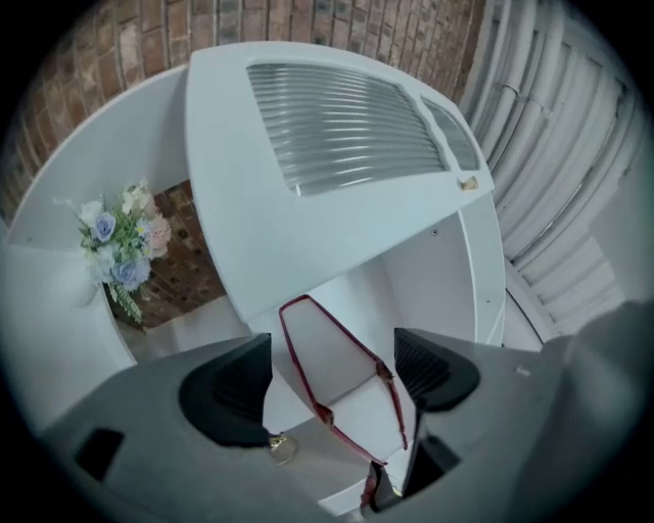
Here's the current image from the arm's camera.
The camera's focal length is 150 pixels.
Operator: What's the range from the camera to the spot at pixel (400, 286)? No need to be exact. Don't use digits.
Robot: forty-two centimetres
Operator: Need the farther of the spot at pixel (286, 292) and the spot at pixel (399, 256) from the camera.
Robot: the spot at pixel (399, 256)
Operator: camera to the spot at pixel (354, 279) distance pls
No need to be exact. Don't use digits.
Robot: forty-one centimetres
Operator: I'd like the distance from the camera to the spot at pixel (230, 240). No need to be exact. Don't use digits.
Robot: eight centimetres
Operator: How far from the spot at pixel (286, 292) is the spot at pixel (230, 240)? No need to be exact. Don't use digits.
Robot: five centimetres
